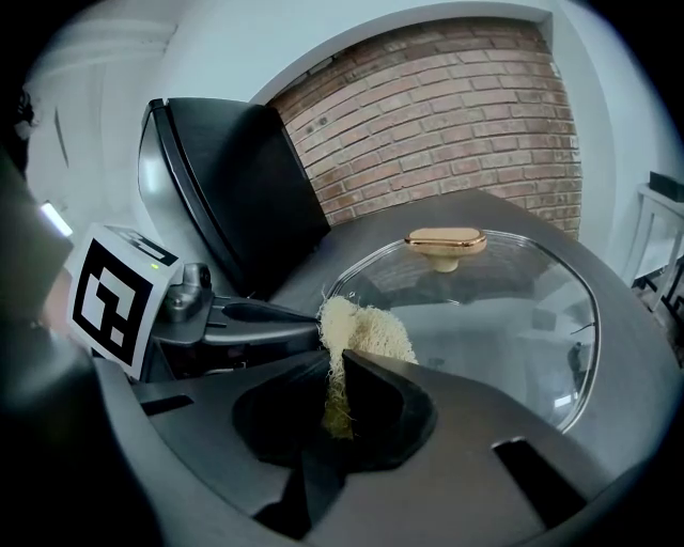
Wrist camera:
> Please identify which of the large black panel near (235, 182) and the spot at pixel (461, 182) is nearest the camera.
The large black panel near (235, 182).
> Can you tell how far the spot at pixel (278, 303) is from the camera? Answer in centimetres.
28.2 centimeters.
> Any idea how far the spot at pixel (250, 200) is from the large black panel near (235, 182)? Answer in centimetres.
4.9 centimeters.
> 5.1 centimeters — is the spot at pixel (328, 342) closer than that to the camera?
Nope.
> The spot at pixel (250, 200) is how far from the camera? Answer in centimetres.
30.2 centimeters.
